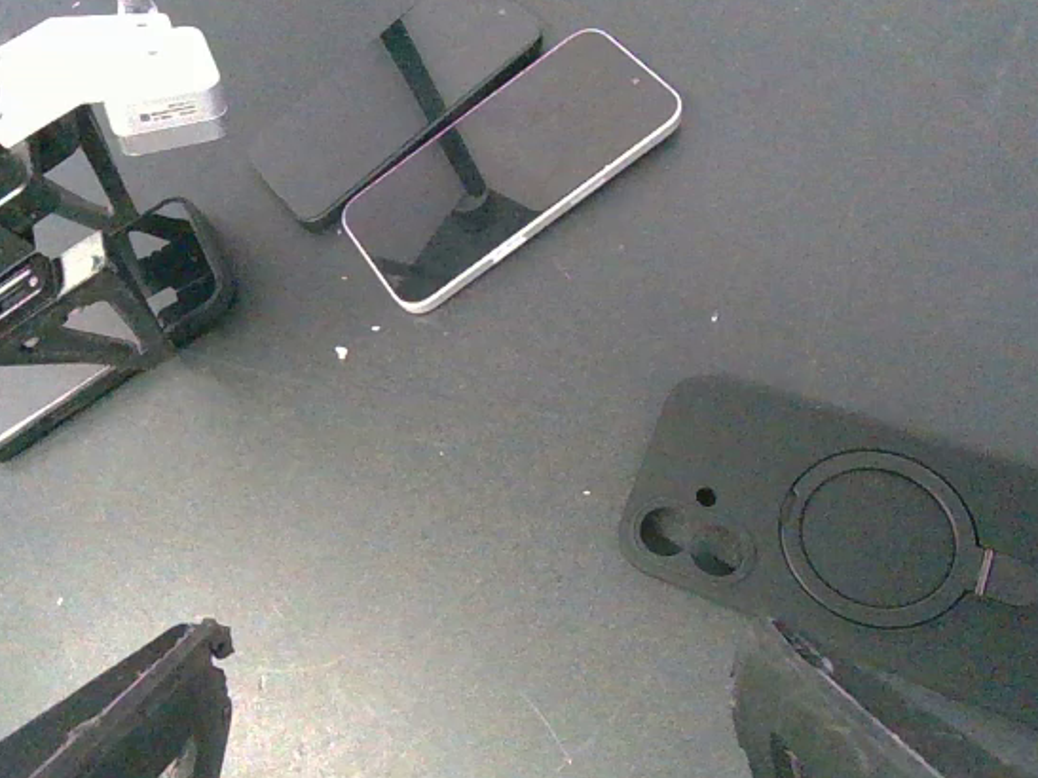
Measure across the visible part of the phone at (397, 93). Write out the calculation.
Physical size ≈ 14.6 cm
Endpoints: (275, 193), (510, 2)
Apparent size = √((510 - 275)² + (193 - 2)²) = 303 px
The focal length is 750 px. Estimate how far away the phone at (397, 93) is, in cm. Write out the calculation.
Distance from the camera = focal length × physical size / apparent size = 750 × 14.6 / 303 = 36.1 cm
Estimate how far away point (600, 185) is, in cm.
31.1
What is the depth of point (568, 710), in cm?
25.0
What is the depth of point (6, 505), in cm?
34.5
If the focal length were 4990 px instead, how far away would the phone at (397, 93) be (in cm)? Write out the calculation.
Distance from the camera = focal length × physical size / apparent size = 4990 × 14.6 / 303 = 240.4 cm
